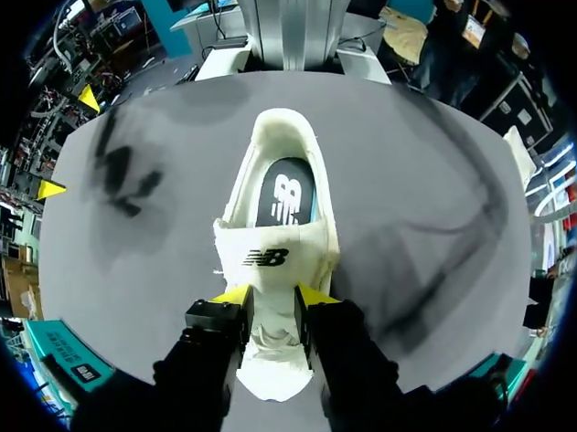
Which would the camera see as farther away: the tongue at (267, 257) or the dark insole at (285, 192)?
The dark insole
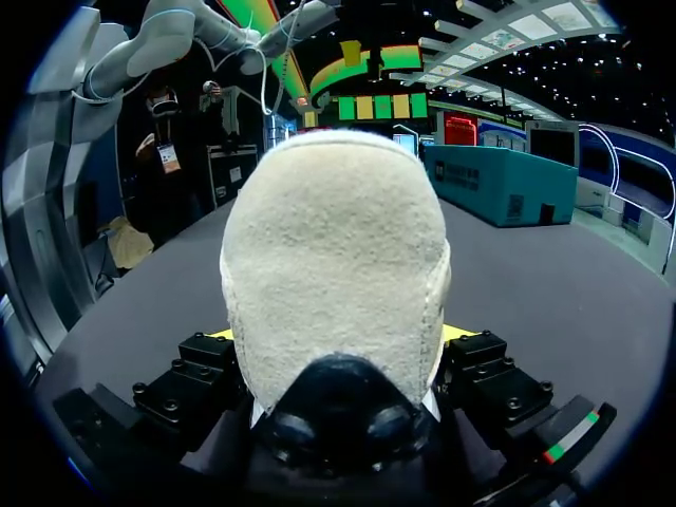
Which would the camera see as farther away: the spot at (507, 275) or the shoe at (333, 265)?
The spot at (507, 275)
